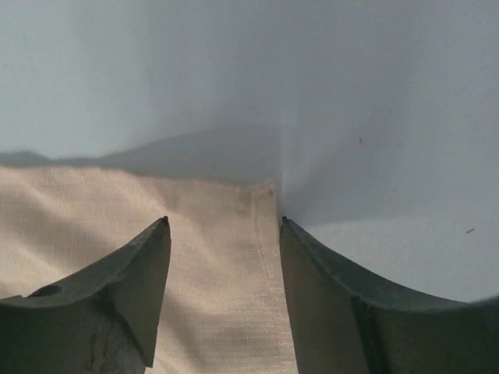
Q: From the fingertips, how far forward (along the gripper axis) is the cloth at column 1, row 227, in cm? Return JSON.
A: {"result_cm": 2.9}
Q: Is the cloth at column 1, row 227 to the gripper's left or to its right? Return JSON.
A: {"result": "left"}
